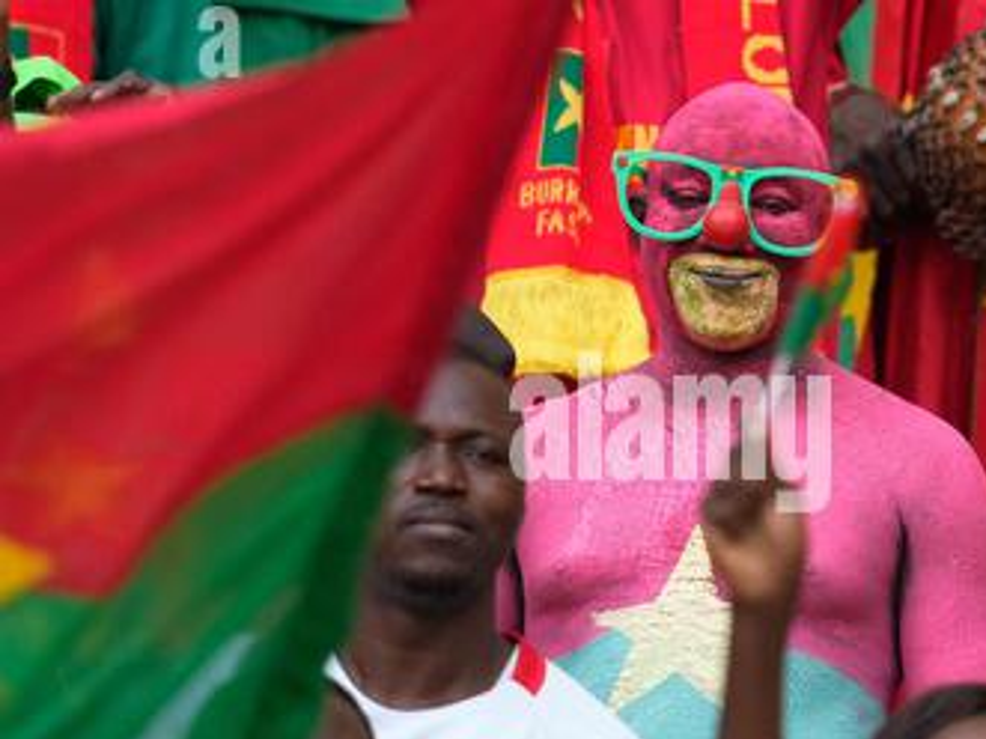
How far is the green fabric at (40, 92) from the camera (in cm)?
1171.8
